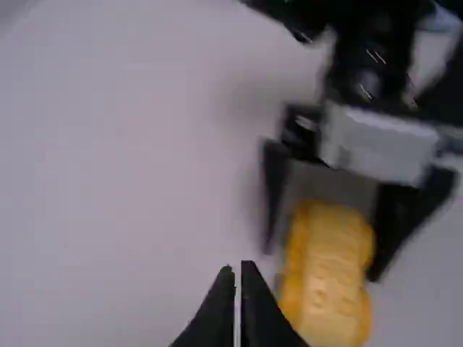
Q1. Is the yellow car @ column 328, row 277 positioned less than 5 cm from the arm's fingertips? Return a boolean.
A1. false

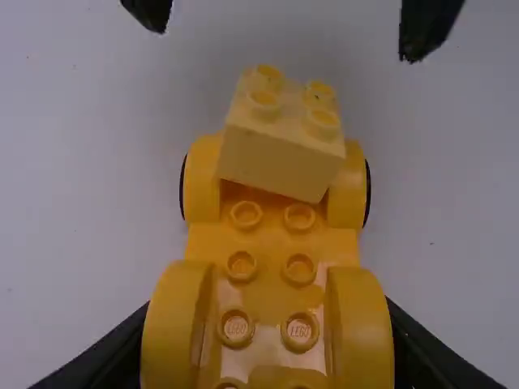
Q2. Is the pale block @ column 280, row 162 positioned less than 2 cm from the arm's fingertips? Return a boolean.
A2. false

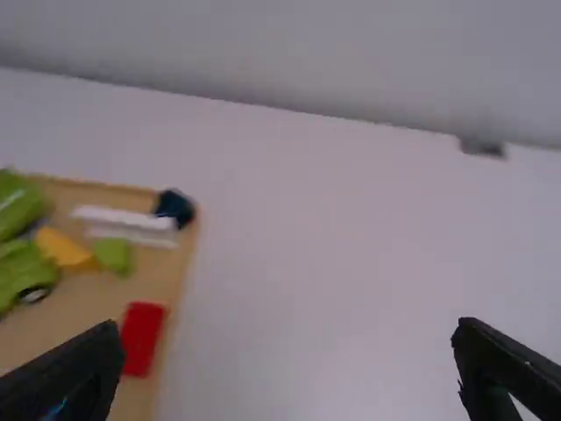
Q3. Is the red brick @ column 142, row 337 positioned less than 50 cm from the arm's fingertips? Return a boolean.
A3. true

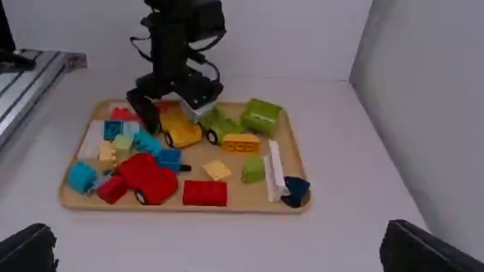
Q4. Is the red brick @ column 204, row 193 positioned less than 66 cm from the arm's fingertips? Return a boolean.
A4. true

